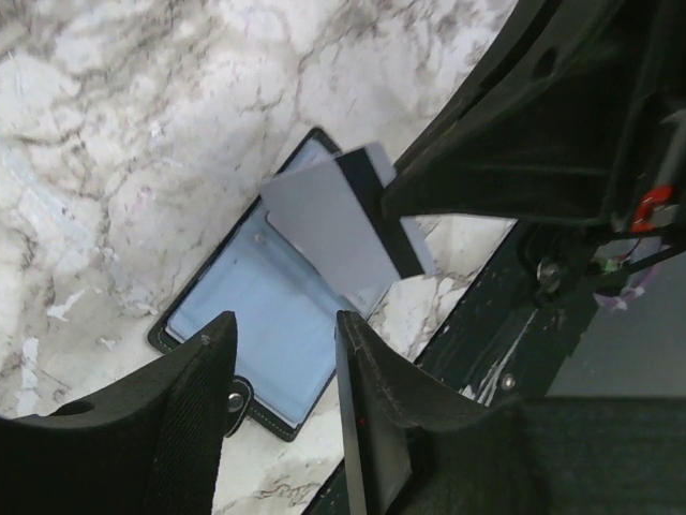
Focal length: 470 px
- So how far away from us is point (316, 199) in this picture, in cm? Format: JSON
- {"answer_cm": 19}
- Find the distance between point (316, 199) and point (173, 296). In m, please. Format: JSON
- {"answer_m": 0.10}
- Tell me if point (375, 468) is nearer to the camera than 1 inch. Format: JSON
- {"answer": false}
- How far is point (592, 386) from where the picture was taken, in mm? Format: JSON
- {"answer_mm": 436}
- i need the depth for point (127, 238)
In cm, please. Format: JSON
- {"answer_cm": 22}
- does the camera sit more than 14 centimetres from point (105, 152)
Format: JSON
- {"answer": true}
